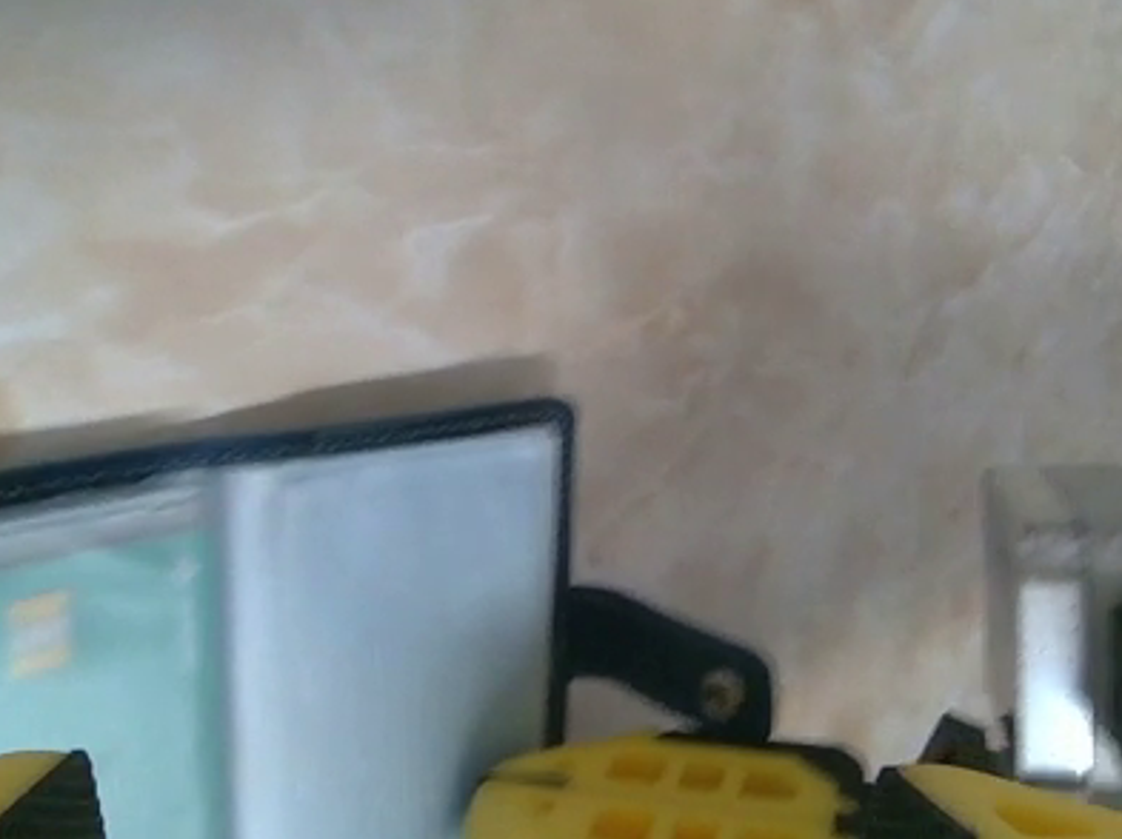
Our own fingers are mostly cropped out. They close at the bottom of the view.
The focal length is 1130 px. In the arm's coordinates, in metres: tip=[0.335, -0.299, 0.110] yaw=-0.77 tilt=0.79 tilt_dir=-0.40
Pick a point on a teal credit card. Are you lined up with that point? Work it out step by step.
Teal credit card: at (89, 649)
Going straight down, the gripper lands at: (66, 562)
Offset right in the picture ≈ 0.002 m
Offset up in the picture ≈ -0.013 m
Picture right, in the arm's axes = (cos(yaw), sin(yaw)) = (cos(-0.77), sin(-0.77)) = (0.718, -0.696)
Picture up, in the arm's axes = (-sin(yaw), cos(yaw)) = (0.696, 0.718)
Move = offset right * picture right + offset up * picture up = 0.002 * (0.718, -0.696) + (-0.013) * (0.696, 0.718) = (-0.008, -0.011) m
Goal = tip + move = (0.335, -0.299) + (-0.008, -0.011) = (0.327, -0.310) m
Distance to move = sqrt((-0.008)^2 + (-0.011)^2) = 0.014 m
Lined up (within 0.02 m)? 0.014 < 0.02, so yes
